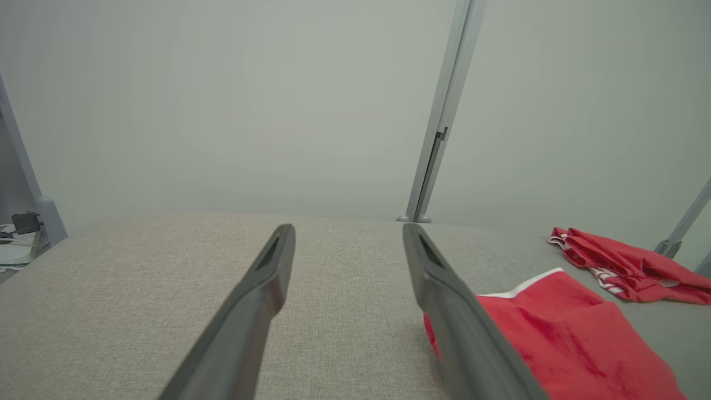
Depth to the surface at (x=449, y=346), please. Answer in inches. 2.6 in
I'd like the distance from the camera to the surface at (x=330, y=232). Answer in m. 0.424 m
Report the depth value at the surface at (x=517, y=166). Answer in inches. 30.4 in
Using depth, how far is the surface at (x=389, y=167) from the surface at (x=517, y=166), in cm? 37.7 cm
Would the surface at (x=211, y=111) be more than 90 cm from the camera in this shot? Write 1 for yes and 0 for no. 0
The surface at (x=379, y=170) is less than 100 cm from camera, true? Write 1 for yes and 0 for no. 1
